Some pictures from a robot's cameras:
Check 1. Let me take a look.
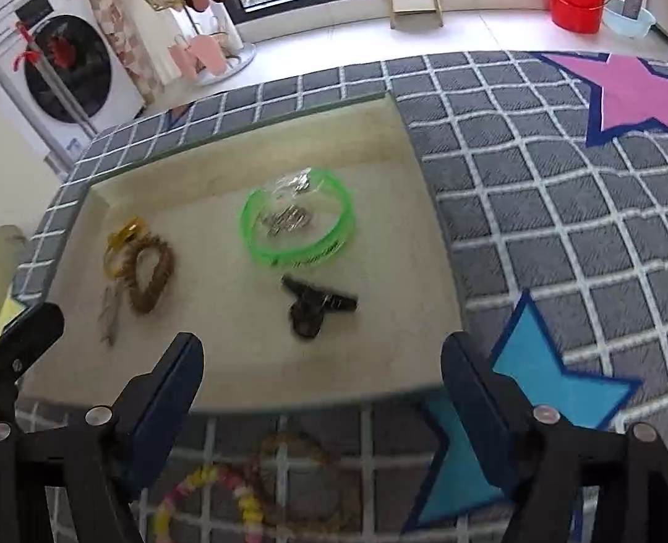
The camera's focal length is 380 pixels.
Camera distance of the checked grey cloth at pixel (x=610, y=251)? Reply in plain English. Estimated at 7.4 inches.
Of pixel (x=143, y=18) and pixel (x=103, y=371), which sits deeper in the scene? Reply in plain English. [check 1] Pixel (x=143, y=18) lies farther out.
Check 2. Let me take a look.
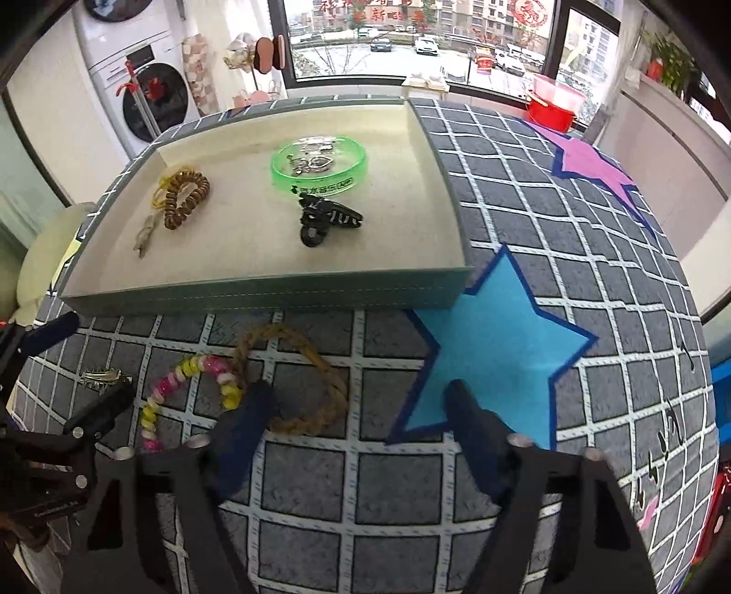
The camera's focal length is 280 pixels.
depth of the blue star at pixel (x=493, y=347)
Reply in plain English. About 5.2 inches from the camera.
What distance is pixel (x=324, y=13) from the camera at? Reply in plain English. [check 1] It's 62.4 inches away.
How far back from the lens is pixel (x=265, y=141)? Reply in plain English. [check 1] Around 11.0 inches.
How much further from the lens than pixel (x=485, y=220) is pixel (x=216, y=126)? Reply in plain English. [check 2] Something like 1.9 inches.
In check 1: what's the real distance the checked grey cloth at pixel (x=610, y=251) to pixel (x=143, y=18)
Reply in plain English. Approximately 78.7 inches.
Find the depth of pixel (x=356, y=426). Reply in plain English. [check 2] That's 4.6 inches.
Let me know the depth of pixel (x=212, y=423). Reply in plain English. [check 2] Looks like 4.7 inches.
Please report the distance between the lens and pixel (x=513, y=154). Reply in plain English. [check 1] About 9.5 inches.
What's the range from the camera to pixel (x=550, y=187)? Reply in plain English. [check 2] Roughly 7.6 inches from the viewpoint.
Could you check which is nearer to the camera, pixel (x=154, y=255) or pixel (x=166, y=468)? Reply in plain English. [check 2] Pixel (x=166, y=468) is in front.
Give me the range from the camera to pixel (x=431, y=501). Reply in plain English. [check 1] Depth: 5.9 inches.
